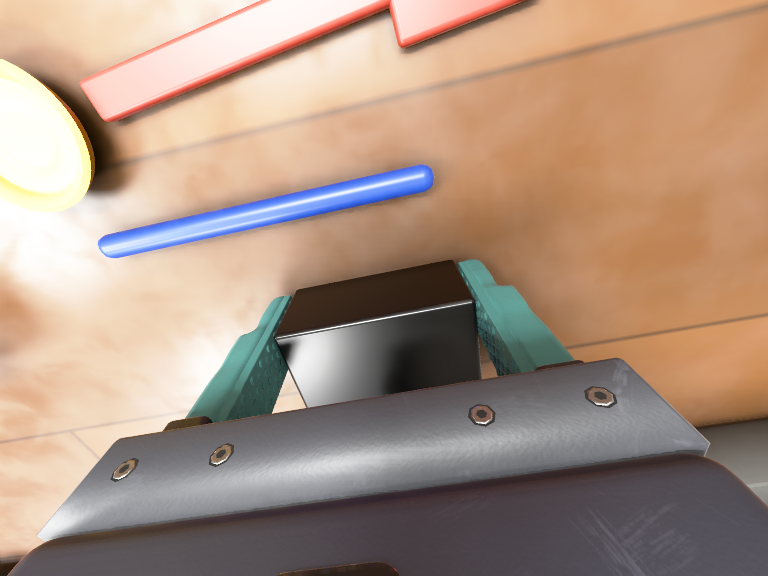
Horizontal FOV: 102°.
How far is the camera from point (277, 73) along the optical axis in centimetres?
11.4

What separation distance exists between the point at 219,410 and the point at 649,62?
7.44 inches

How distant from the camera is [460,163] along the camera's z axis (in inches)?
5.09

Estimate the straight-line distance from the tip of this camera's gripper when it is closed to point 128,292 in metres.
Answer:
0.125

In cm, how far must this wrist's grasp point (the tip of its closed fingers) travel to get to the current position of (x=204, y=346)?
10.3

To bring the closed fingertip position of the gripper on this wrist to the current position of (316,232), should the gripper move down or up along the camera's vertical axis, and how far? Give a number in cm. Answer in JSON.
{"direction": "up", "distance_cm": 3.0}

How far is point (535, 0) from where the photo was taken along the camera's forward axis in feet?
0.345

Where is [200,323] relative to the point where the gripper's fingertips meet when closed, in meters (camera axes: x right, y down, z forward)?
(-0.094, 0.015, 0.013)

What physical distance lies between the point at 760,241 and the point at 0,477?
0.493m

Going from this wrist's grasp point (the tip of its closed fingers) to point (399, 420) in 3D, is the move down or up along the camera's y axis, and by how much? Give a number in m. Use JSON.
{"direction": "down", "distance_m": 0.021}

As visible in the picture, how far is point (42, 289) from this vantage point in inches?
6.08

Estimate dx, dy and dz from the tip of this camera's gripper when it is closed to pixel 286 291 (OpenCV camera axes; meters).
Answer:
(-0.046, -0.002, 0.004)

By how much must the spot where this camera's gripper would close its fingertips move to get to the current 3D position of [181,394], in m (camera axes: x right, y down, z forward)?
(-0.120, 0.061, 0.037)

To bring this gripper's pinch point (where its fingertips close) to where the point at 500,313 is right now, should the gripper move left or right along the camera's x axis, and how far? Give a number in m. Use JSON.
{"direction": "right", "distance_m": 0.042}

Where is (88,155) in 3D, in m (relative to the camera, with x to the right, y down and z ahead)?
(-0.109, -0.049, 0.115)

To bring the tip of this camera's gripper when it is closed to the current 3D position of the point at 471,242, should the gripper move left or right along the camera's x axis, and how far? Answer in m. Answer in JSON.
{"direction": "right", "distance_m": 0.045}

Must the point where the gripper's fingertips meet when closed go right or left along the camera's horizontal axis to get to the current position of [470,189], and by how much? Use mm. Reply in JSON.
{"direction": "right", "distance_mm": 41}

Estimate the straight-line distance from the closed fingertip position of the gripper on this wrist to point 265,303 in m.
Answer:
0.058

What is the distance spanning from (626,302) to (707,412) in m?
0.121

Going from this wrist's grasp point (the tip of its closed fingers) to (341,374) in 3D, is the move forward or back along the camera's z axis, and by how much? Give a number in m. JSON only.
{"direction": "back", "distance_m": 0.022}
